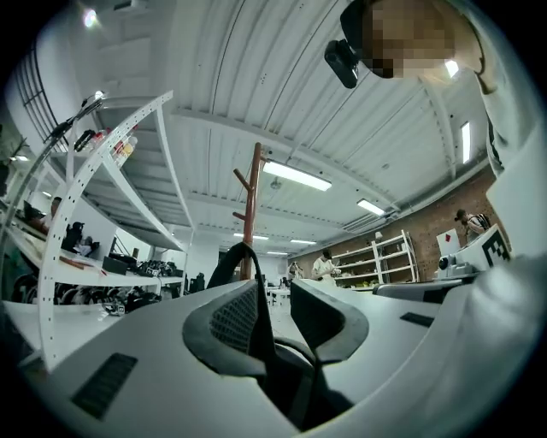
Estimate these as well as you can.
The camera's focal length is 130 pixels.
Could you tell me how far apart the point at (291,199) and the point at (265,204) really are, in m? 0.67 m.
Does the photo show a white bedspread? No.
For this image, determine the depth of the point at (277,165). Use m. 1.69 m.
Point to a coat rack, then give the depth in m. (252,192), 0.45 m
